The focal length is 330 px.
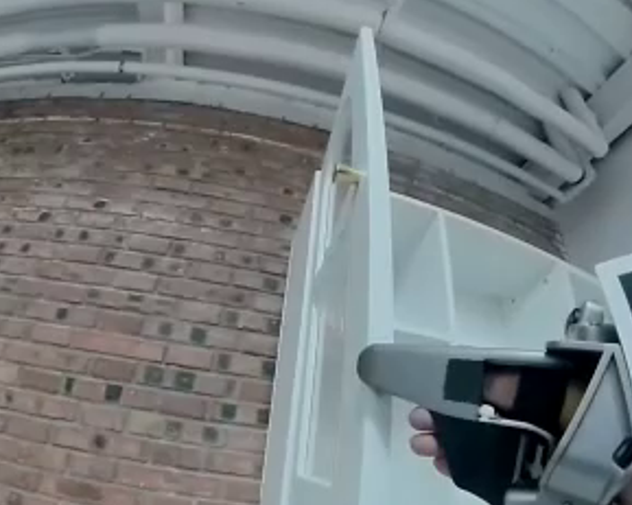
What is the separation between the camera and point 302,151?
4.010 feet

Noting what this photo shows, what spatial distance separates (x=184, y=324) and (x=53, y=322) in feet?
1.110

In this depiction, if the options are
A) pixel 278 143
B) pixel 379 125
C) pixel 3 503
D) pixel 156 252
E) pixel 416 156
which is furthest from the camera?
pixel 416 156

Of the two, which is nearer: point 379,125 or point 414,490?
point 379,125

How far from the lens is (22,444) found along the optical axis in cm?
48.2

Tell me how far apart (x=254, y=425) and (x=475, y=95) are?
1520 mm

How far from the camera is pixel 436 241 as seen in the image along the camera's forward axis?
28.66 inches

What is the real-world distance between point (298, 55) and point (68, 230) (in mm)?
877

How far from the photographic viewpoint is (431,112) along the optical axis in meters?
1.245

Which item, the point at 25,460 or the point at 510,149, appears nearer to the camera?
the point at 25,460

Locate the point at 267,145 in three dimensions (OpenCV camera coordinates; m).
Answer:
(-0.163, -0.382, 1.197)

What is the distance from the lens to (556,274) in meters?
0.819

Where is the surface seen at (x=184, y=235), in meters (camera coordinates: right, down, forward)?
(-0.358, -0.060, 0.895)

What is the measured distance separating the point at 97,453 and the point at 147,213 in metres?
0.660

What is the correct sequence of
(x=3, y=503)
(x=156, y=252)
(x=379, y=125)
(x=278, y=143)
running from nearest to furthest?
(x=379, y=125)
(x=3, y=503)
(x=156, y=252)
(x=278, y=143)

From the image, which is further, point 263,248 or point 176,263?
point 263,248

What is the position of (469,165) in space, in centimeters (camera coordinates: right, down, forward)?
(66.6, -40.8, 146.3)

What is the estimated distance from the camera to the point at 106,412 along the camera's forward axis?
0.582m

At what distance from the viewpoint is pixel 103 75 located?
114.6cm

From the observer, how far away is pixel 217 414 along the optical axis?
2.126ft

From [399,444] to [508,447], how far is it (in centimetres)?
36.2

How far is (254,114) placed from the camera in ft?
4.227

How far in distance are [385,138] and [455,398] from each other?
1353mm
